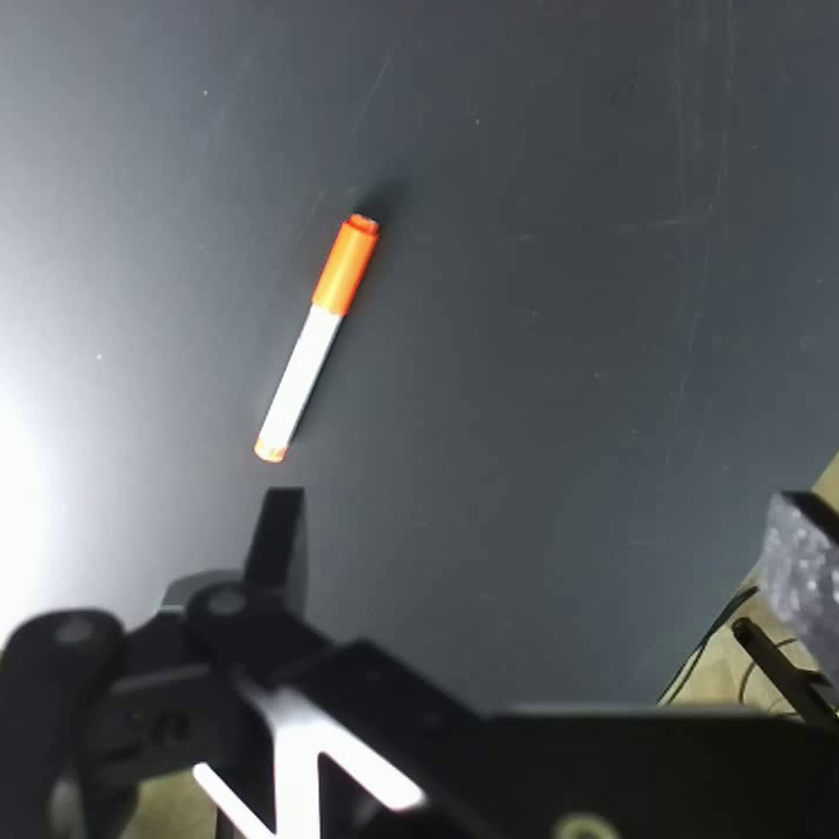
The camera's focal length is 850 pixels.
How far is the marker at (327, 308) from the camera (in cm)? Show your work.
Actual size ≈ 14.0 cm
Endpoints: (267, 459), (364, 217)
Size in the image = sqrt((364 - 267)^2 + (459 - 217)^2) = 261 px
Distance from the camera = focal length * actual size / size in the image = 850 * 14.0 / 261 = 45.6 cm
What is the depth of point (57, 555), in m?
0.482
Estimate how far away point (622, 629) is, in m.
0.617
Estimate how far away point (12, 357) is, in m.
0.423
